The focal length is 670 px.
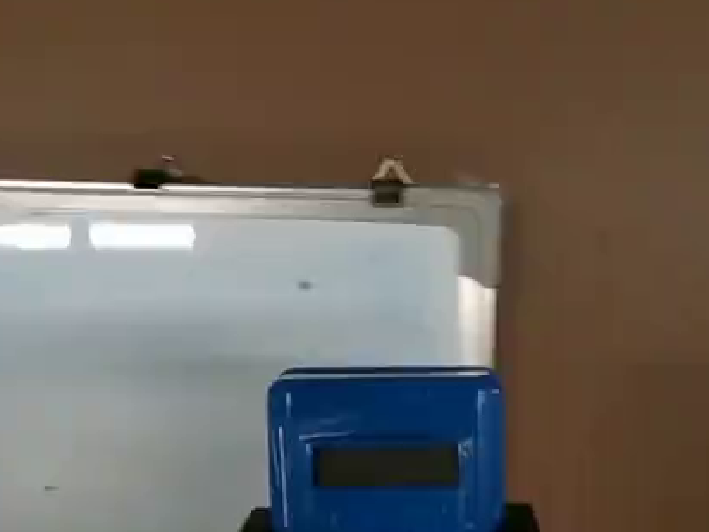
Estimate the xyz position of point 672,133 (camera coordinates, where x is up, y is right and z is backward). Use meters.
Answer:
(0.066, 0.157, -0.316)

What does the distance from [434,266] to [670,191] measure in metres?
0.123

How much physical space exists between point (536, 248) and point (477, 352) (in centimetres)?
6.0

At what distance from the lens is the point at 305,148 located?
0.347 meters

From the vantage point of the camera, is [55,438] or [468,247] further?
[55,438]

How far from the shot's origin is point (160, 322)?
35.2cm

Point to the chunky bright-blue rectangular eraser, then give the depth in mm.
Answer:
[384,476], 135 mm

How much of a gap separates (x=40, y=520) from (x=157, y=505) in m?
0.064

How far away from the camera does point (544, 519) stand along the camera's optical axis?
0.325m

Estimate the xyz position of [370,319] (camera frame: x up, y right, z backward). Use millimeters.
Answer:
(-27, 9, -335)

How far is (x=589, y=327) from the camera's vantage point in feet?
1.059

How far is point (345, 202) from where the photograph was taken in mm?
337

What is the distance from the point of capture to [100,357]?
35.7 cm

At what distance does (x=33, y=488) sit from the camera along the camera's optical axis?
36.3cm

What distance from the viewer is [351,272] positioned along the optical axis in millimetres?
336

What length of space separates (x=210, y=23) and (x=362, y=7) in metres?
0.078

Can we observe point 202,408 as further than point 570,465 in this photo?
Yes

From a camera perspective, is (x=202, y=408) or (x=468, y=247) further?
(x=202, y=408)
